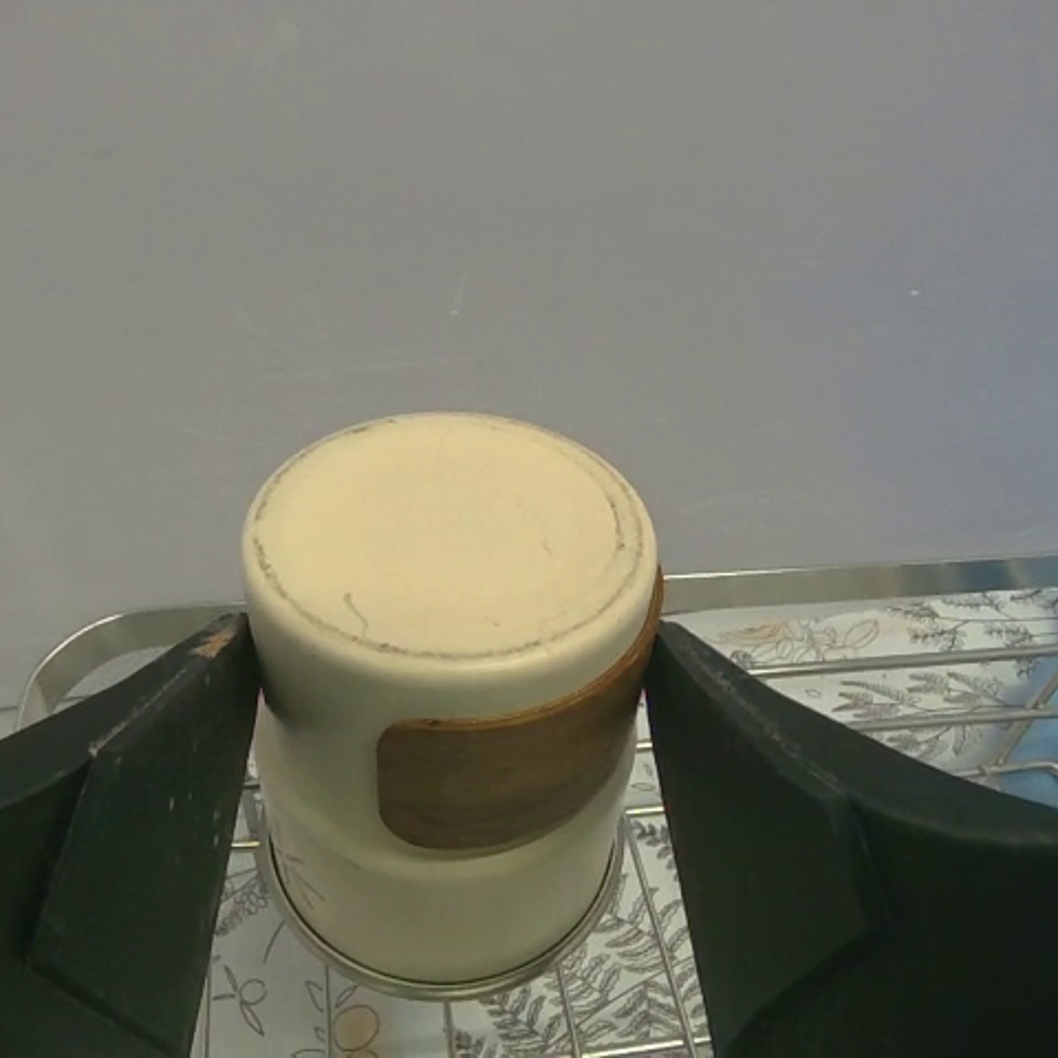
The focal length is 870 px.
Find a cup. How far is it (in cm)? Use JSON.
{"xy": [444, 578], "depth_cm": 11.7}
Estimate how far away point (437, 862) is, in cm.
12.6
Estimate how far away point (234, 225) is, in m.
0.209
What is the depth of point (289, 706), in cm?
12.2
